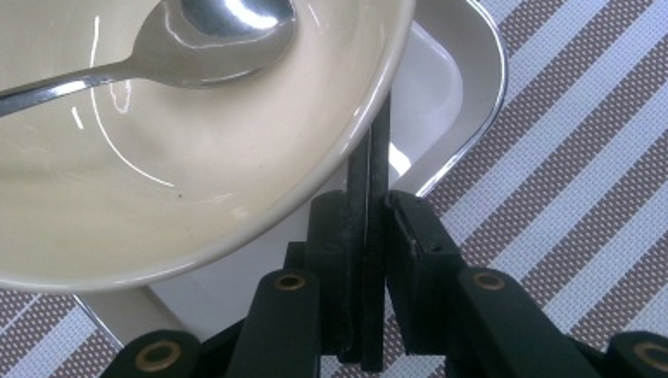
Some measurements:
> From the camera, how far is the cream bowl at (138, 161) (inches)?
4.7 inches
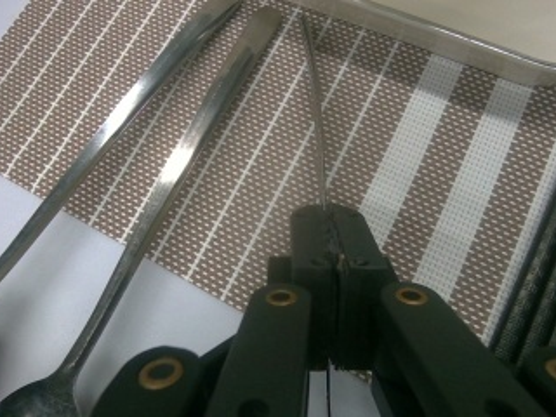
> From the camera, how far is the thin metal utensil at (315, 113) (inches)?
4.9 inches
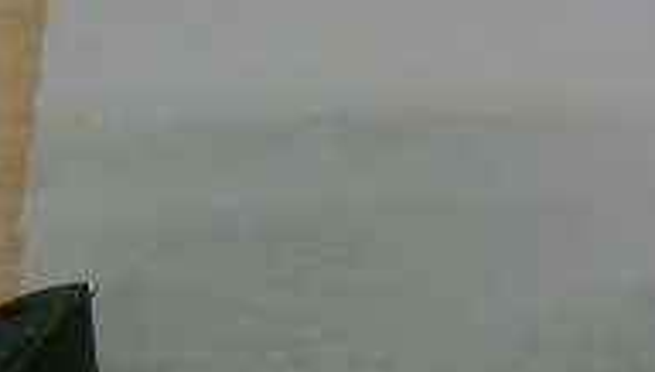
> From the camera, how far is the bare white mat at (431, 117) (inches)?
5.2 inches
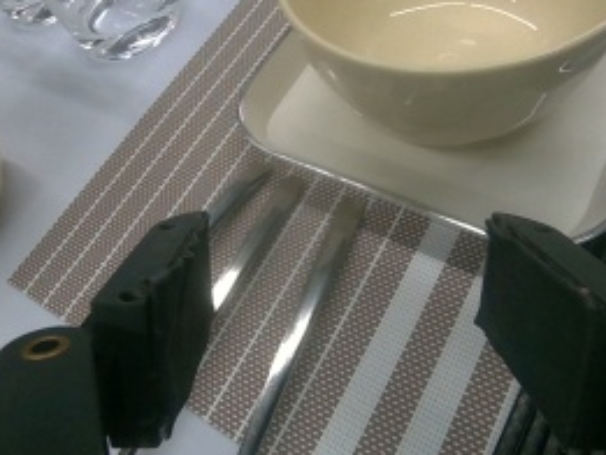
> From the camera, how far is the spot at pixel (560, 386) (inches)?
3.0 inches
